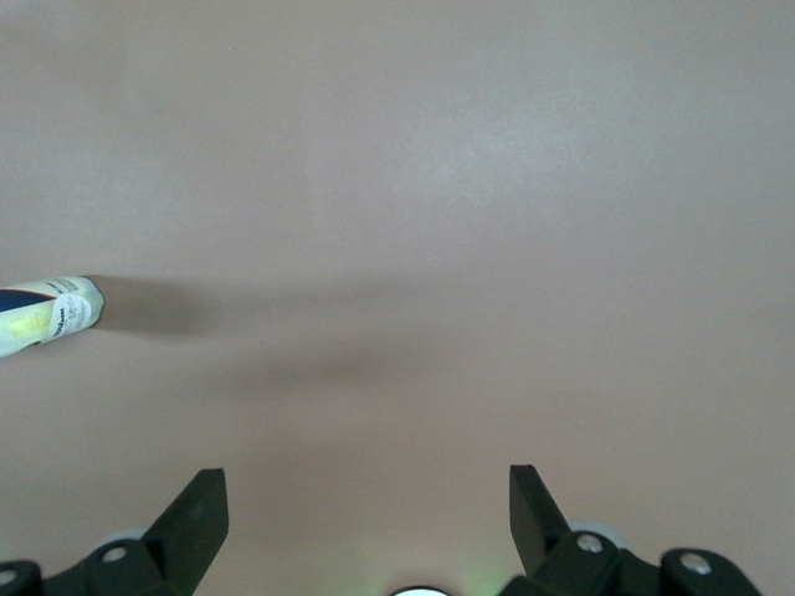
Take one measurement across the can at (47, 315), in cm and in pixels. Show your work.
Physical size ≈ 6.7 cm
Edges: (37, 283), (55, 338)
Size in pixels = √((55 − 37)² + (338 − 283)²) = 58 px
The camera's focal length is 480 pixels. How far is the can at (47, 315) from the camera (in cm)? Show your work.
Depth = focal length × physical size ÷ size in pixels = 480 × 6.7 ÷ 58 = 55.4 cm
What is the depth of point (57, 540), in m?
0.71
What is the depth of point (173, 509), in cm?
12.7
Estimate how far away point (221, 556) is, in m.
0.71
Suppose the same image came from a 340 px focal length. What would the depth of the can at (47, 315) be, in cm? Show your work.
Depth = focal length × physical size ÷ size in pixels = 340 × 6.7 ÷ 58 = 39.3 cm
